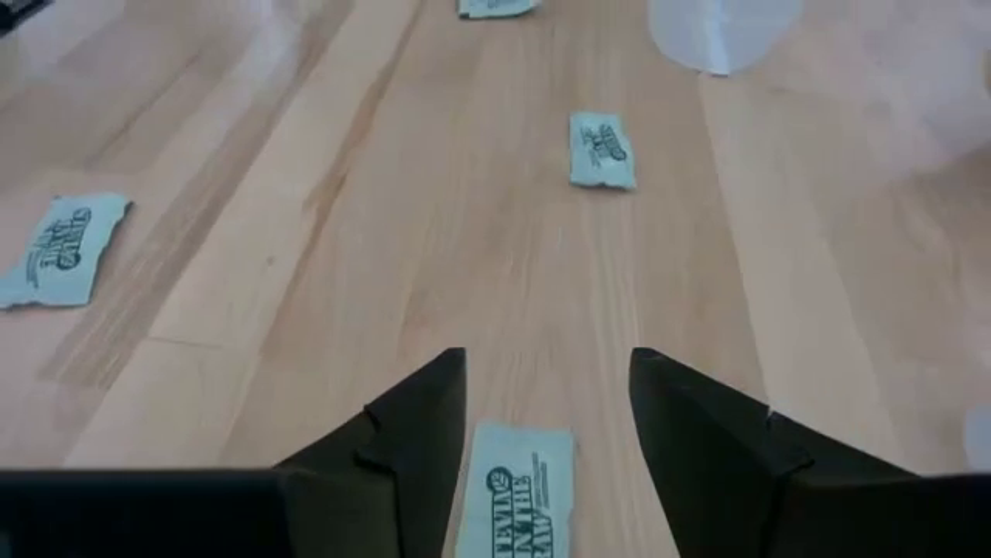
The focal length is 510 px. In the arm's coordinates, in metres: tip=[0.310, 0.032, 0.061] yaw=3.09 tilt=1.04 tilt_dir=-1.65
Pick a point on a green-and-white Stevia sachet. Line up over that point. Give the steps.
Green-and-white Stevia sachet: at (521, 473)
Going straight down, the gripper lands at: (515, 482)
Offset right in the image ≈ 0.002 m
Offset up in the image ≈ 0.003 m
Image right, in the arm's axes = (cos(yaw), sin(yaw)) = (cos(3.09), sin(3.09)) = (-0.999, 0.052)
Image up, in the arm's axes = (-sin(yaw), cos(yaw)) = (-0.052, -0.999)
Move = offset right · image right + offset up · image up = 0.002 · (-0.999, 0.052) + 0.003 · (-0.052, -0.999) = (-0.002, -0.003) m
Target = tip + move = (0.310, 0.032) + (-0.002, -0.003) = (0.308, 0.029) m
Length of the move = √((-0.002)² + (-0.003)²) = 0.004 m
Already lined up (within 0.02 m)? 0.004 < 0.02, so yes
